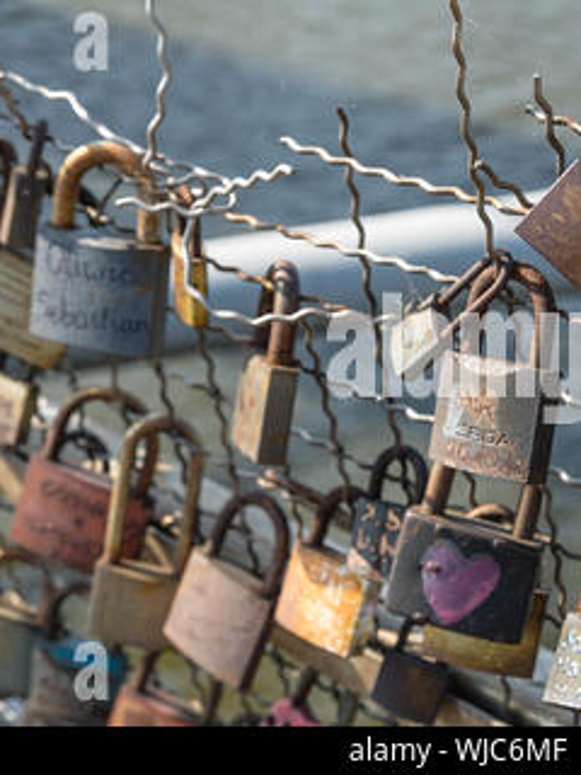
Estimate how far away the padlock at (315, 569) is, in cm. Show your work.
Opposite edges: (358, 488), (316, 648)
Real size ≈ 5.6 cm
Size in pixels = √((358 − 316)² + (648 − 488)²) = 165 px
Focal length ≈ 3160 px
Depth = focal length × real size ÷ size in pixels = 3160 × 5.6 ÷ 165 = 107.2 cm
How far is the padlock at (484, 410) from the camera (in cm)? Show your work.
Opposite edges: (520, 261), (484, 477)
Real size ≈ 6.8 cm
Size in pixels = √((520 − 484)² + (477 − 261)²) = 219 px
Depth = focal length × real size ÷ size in pixels = 3160 × 6.8 ÷ 219 = 98.1 cm
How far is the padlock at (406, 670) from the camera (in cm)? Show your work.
Opposite edges: (417, 621), (386, 712)
Real size ≈ 3.3 cm
Size in pixels = √((417 − 386)² + (712 − 621)²) = 96 px
Depth = focal length × real size ÷ size in pixels = 3160 × 3.3 ÷ 96 = 108.6 cm
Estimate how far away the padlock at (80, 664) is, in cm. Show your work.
Opposite edges: (84, 582), (55, 726)
Real size ≈ 5.7 cm
Size in pixels = √((84 − 55)² + (726 − 582)²) = 147 px
Depth = focal length × real size ÷ size in pixels = 3160 × 5.7 ÷ 147 = 122.5 cm
